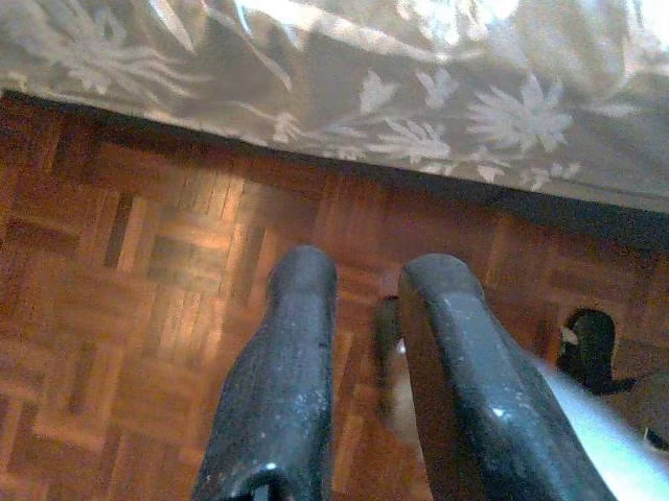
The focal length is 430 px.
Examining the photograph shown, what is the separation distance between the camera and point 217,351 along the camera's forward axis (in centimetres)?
69.8

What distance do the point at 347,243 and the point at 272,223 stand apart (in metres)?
0.13

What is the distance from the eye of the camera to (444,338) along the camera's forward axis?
2.69 inches

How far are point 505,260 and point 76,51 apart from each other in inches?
24.24

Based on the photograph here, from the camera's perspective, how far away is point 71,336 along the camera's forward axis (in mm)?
714

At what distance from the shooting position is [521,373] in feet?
0.20

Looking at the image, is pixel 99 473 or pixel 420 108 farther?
pixel 99 473

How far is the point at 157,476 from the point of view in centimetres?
71.1

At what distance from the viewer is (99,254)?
2.332 feet

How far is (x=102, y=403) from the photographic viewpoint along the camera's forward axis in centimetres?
71.6

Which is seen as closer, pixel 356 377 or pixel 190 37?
pixel 190 37

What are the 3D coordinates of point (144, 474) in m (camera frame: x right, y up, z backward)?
(-0.330, -0.383, -0.713)

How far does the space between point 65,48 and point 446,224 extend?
534 millimetres

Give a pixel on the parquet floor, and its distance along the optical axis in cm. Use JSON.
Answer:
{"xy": [136, 282], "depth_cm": 70.7}

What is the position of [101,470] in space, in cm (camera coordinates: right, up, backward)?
(-40.7, -38.0, -72.0)

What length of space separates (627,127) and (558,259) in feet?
1.35

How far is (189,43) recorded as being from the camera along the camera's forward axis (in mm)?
311

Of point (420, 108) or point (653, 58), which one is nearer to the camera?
point (653, 58)
